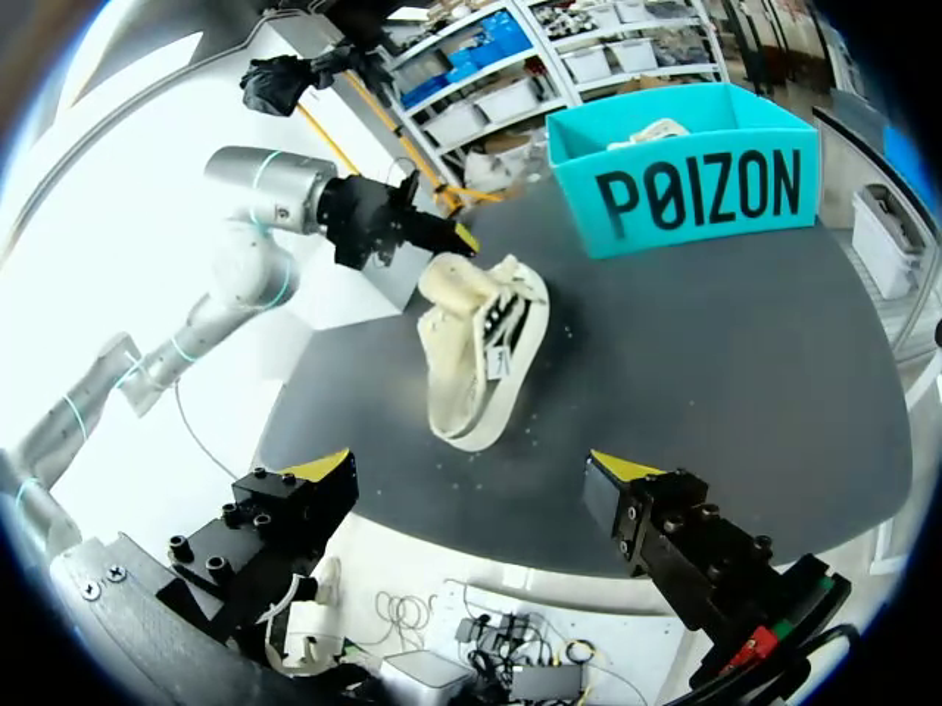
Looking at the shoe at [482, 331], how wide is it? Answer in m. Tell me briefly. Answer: For the shoe at [482, 331], the width is 0.130 metres.
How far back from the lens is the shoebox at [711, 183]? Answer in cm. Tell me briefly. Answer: The shoebox at [711, 183] is at a depth of 25.2 centimetres.
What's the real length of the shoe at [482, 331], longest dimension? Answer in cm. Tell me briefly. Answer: The real-world length of the shoe at [482, 331] comes to approximately 19.7 centimetres.
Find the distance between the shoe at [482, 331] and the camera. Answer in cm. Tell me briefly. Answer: In camera coordinates, the shoe at [482, 331] has a depth of 32.6 centimetres.
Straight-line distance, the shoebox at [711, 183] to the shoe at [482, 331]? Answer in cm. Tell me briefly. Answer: The Euclidean distance from the shoebox at [711, 183] to the shoe at [482, 331] measures 34.1 centimetres.
